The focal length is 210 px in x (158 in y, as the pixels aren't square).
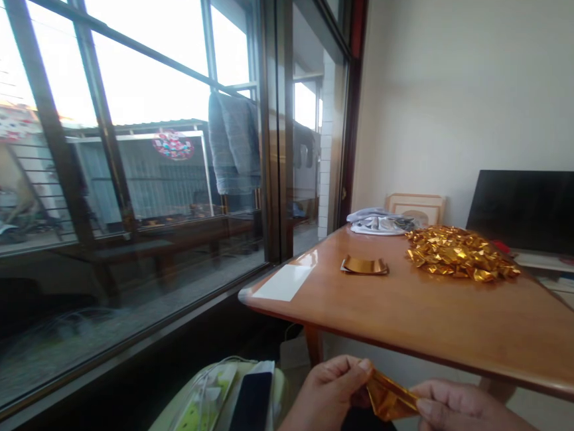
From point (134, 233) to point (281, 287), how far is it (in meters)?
1.567

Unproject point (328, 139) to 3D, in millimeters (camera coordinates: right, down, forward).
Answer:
(349, -832, 1712)

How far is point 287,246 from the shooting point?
1.163 metres

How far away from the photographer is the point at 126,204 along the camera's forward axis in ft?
6.658

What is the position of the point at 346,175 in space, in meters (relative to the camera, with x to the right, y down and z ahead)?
(0.509, -0.448, 1.723)

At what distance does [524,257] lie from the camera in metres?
1.132

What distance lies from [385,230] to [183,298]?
1.748m

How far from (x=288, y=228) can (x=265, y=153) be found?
47.9 cm

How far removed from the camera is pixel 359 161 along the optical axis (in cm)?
176.6

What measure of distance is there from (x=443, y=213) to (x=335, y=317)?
1702 millimetres

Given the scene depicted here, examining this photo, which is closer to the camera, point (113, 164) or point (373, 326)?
point (373, 326)

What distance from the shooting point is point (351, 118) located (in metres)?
1.557

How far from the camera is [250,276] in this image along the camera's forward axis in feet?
3.342

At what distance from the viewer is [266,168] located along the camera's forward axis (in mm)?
1024

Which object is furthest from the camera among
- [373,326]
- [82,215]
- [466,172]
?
[82,215]

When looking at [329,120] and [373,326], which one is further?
[329,120]

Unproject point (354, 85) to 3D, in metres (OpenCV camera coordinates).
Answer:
(0.498, -1.270, 1.475)

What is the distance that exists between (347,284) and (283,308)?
0.649ft

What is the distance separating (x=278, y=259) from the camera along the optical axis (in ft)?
3.907

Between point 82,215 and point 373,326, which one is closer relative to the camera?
point 373,326

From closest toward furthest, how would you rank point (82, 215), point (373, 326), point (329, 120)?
point (373, 326) < point (329, 120) < point (82, 215)

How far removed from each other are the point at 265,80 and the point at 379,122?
4.186 feet

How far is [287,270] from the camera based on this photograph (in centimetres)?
116.8
